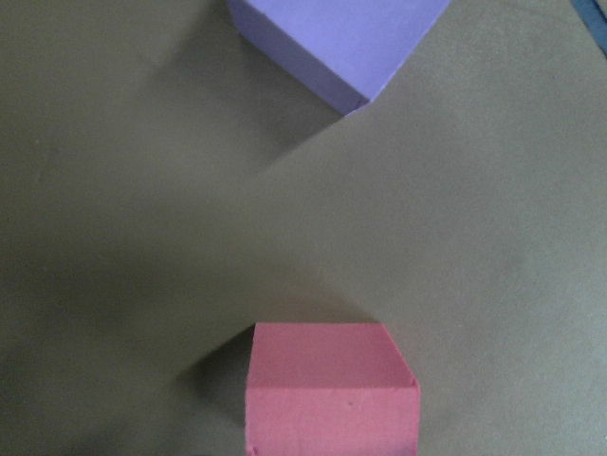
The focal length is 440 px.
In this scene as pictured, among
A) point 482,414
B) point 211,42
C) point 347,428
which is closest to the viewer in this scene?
point 347,428

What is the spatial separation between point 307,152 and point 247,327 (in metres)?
0.088

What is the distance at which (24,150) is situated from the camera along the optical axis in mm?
193

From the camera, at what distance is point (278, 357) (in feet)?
0.574

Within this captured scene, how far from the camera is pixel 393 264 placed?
0.687 ft

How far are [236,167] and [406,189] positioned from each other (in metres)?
0.079

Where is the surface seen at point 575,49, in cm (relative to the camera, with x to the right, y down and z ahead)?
(12.3, -8.0, 19.8)

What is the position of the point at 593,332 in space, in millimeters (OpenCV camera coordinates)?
(145, 53, 219)

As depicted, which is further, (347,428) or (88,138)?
(88,138)

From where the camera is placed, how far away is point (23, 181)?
7.69 inches

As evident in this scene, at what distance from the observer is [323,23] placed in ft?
0.444

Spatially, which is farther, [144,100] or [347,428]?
[144,100]

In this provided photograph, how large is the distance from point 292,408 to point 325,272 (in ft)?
0.232

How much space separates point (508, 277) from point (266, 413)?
133 mm

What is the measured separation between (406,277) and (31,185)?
6.96 inches

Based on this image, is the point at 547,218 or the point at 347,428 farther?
the point at 547,218

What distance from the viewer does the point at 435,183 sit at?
0.204 m

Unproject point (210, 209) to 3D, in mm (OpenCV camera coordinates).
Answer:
(-43, -8, 201)

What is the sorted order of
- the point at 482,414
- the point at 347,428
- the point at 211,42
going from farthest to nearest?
the point at 482,414, the point at 211,42, the point at 347,428

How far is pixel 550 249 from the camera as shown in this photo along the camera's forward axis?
21.2 cm

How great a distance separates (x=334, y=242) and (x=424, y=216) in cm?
4.4

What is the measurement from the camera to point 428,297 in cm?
21.3

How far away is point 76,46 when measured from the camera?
0.188m
